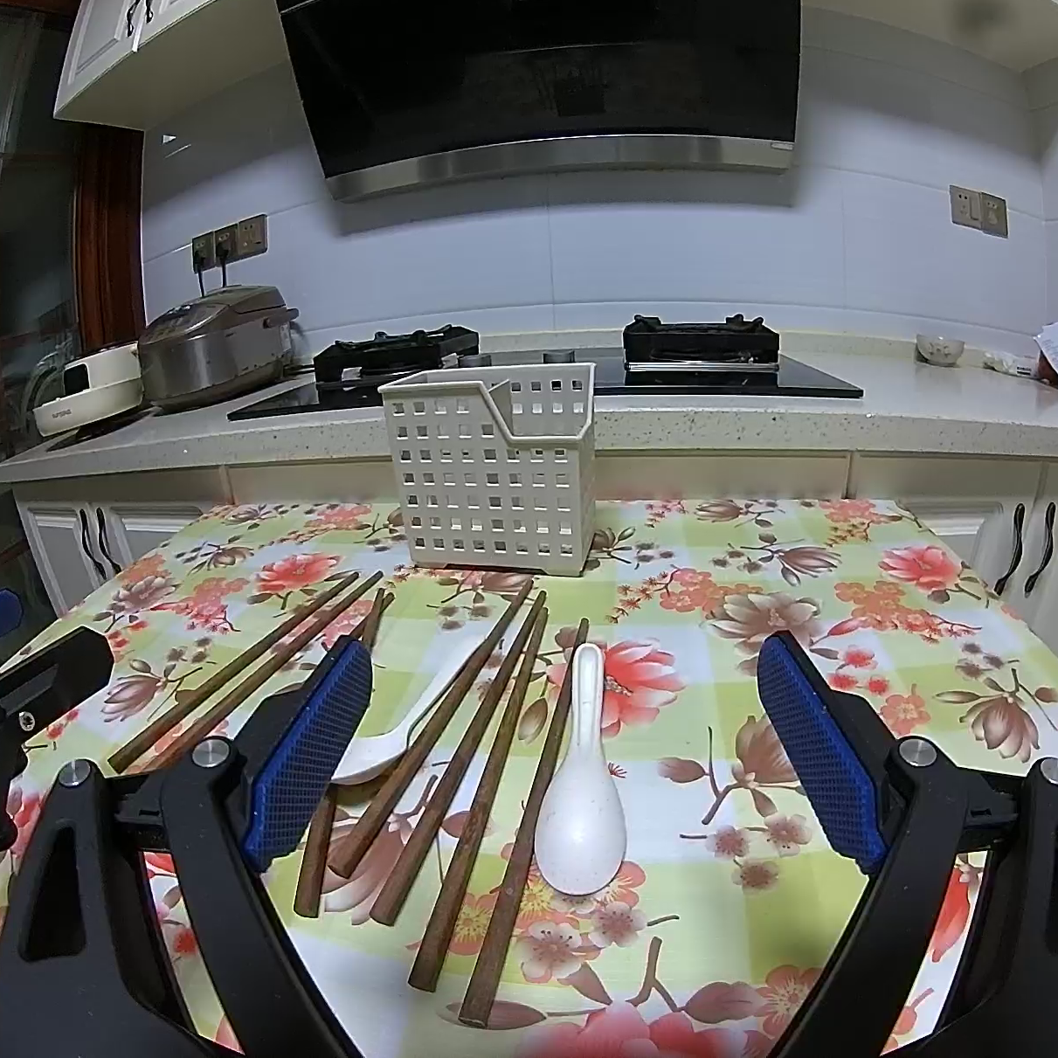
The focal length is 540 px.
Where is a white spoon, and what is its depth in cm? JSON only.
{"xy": [578, 847], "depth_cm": 17.6}
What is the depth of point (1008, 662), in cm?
24.5
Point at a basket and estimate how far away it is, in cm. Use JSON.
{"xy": [491, 448], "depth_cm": 37.3}
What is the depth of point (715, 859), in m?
0.173
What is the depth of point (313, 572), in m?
0.423
